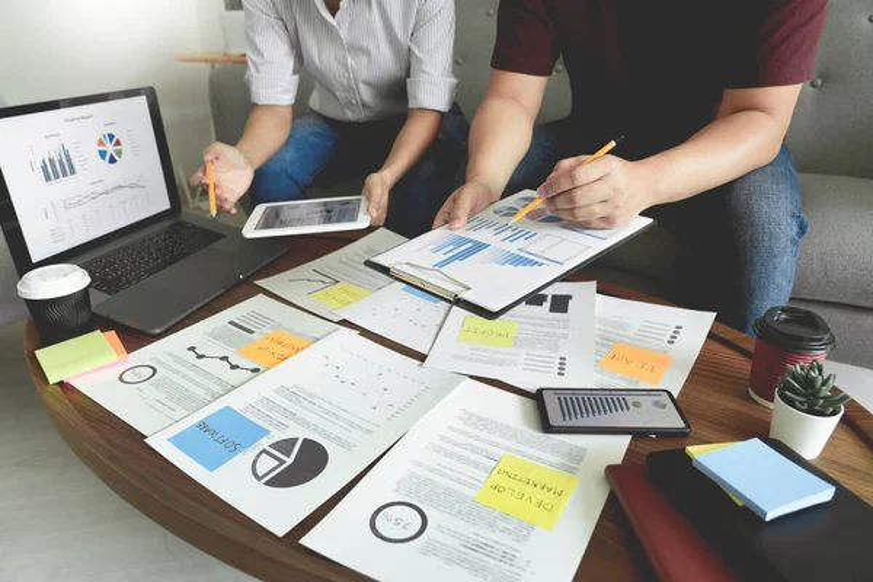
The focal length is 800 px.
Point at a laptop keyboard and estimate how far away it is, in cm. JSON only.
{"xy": [147, 256], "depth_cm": 111.2}
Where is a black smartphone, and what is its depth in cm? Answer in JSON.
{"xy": [611, 412], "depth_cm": 79.0}
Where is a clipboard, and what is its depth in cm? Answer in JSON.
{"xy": [460, 287], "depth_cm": 87.4}
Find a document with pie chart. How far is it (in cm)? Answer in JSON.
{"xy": [303, 428], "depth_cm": 77.4}
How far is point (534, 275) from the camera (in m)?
0.890
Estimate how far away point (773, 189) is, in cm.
115.7
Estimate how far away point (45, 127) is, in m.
1.056
